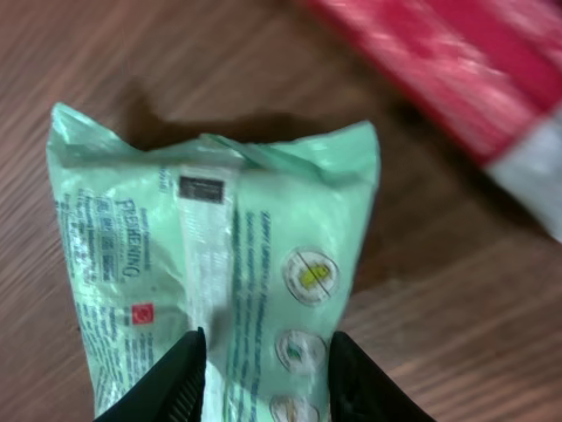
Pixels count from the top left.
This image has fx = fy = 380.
[request] A guess about which side of the teal packet at [214, 224] the package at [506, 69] is on turned out correct. Which side was guessed, left or right?
[reply] right
[request] Suppose the photo is turned upside down. Does the teal packet at [214, 224] end up nearer the bottom than the package?
[reply] no
[request] Suppose the image is a map with north at the bottom. Is the teal packet at [214, 224] north of the package?
[reply] yes
[request] When swapping the teal packet at [214, 224] and the package, which object travels toward the left of the frame: the teal packet at [214, 224] or the package?
[reply] the package
